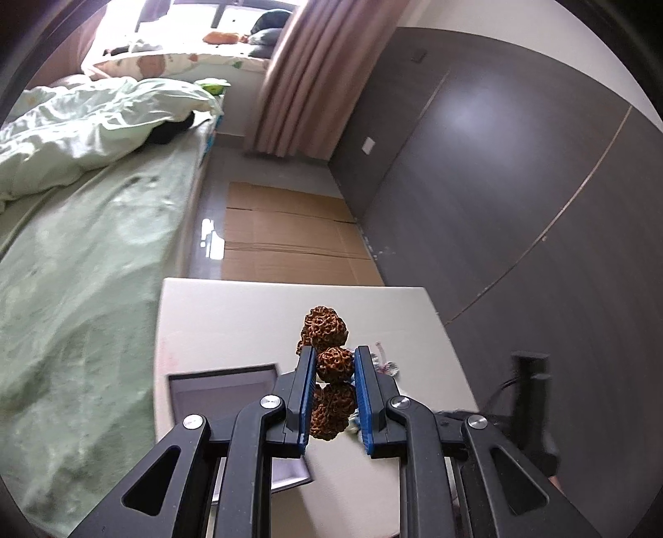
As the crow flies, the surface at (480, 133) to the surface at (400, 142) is 0.44 meters.
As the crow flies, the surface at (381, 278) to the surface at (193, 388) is 1.03 meters.
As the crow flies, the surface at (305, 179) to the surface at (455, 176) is 0.97 meters.
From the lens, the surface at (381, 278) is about 1.15 meters away.
